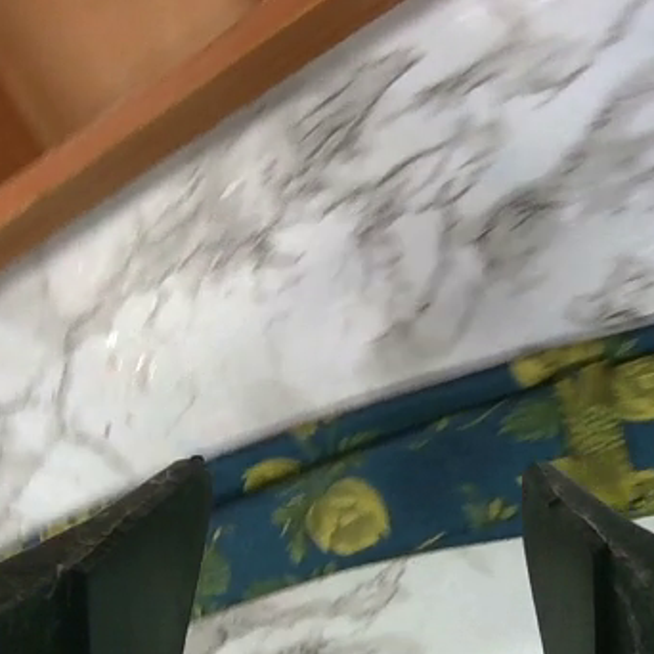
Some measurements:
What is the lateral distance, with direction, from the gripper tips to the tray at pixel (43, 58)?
left: 87 mm

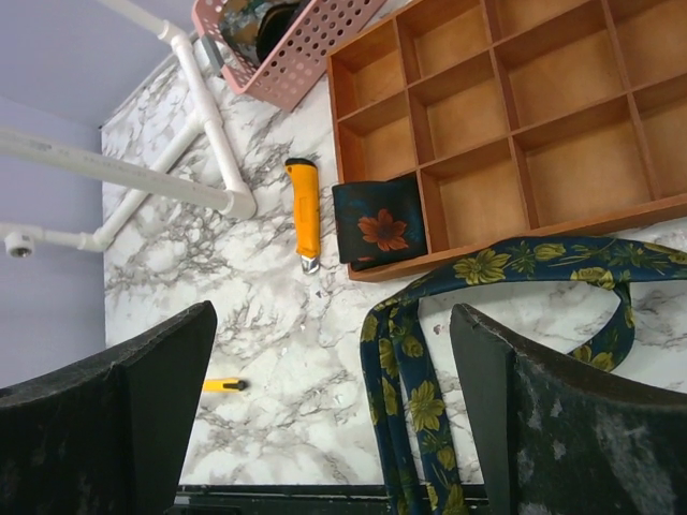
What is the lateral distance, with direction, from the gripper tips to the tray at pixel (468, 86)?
right: 127 mm

